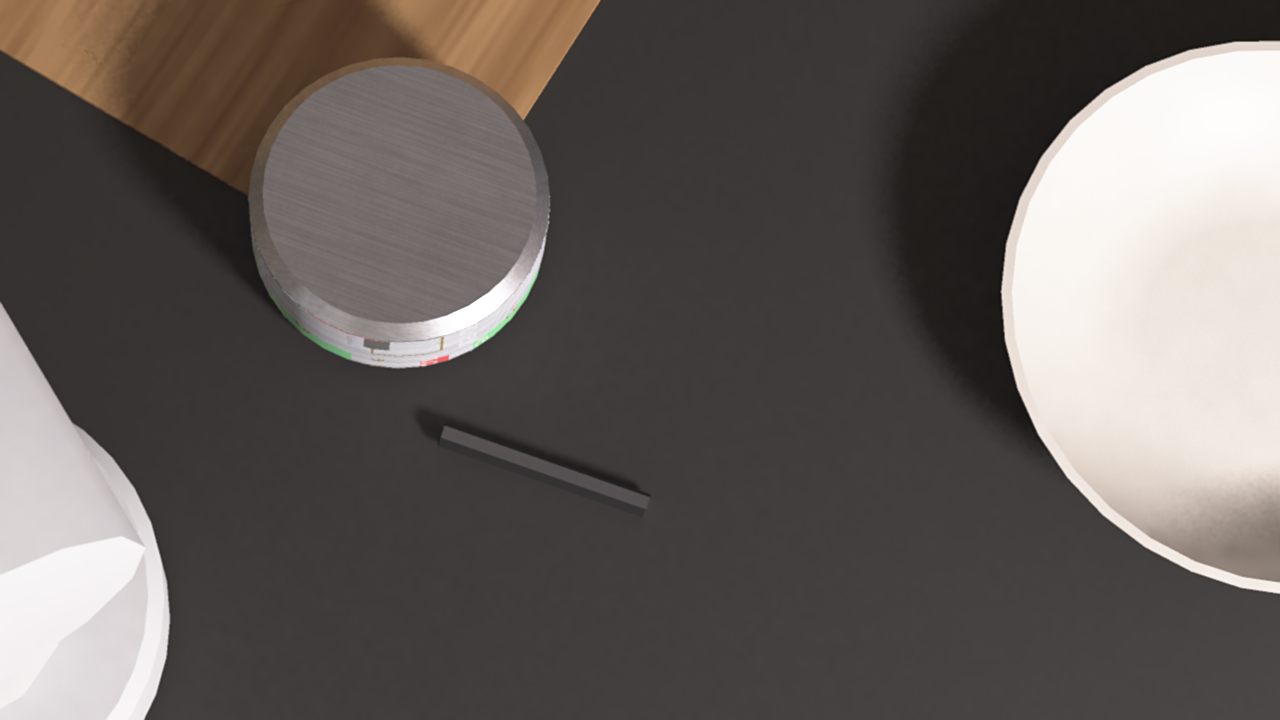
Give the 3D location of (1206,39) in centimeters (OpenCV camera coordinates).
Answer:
(17.3, -9.8, 98.3)

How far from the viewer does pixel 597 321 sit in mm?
942

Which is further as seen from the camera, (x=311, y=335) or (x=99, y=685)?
(x=311, y=335)

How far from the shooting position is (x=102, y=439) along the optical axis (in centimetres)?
91.9

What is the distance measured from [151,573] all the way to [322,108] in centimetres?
14.1

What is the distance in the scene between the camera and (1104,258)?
95.3cm

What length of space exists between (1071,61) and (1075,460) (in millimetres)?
135

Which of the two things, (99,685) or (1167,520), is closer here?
(99,685)

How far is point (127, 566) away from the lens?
28.82 inches

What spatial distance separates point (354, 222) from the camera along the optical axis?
0.905m

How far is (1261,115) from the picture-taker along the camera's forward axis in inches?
37.83

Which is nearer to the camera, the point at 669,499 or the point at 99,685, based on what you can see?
the point at 99,685

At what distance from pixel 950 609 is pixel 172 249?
0.813 ft

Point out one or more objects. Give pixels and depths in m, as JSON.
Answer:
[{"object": "can", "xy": [398, 212], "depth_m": 0.907}]

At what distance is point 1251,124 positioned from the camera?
962 millimetres

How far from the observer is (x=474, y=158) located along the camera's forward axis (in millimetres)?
914

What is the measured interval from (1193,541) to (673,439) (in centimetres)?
15.1

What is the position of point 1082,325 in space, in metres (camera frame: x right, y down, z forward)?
(0.130, -0.010, 0.945)
